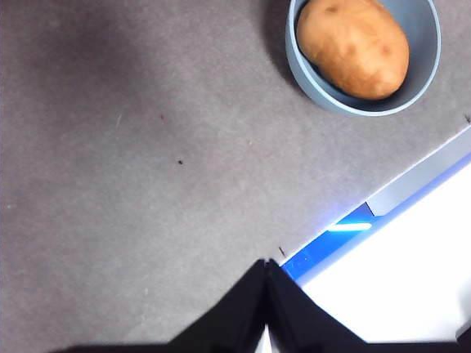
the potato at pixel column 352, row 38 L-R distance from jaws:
61 millimeters right
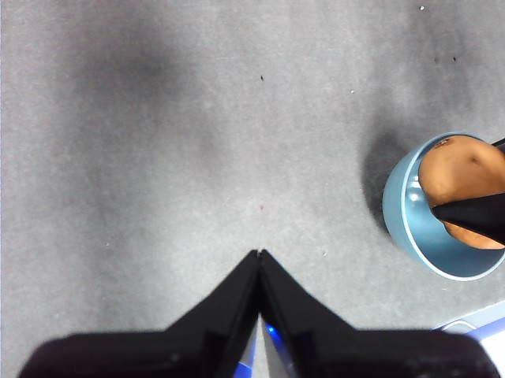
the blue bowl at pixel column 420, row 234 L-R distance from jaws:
149 millimeters right
